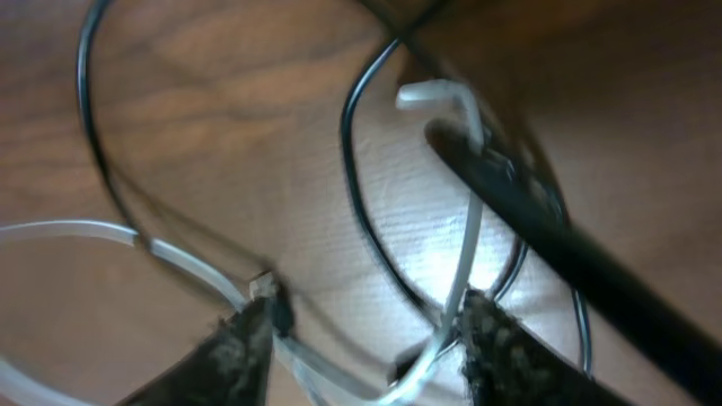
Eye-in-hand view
The surface at <344, 171> lies at roughly 15.5 cm from the camera.
Straight-line distance, the surface at <566, 316> to the surface at <394, 220>: 8.1 cm.
Compared with the surface at <588, 121>, the surface at <394, 220> is farther from the lens by 3.5 cm.
The direct distance between the surface at <344, 171> and the surface at <261, 222> works out to 5.3 cm.
Taking depth into account, the surface at <588, 121> and the surface at <530, 266> are 5.9 cm apart.
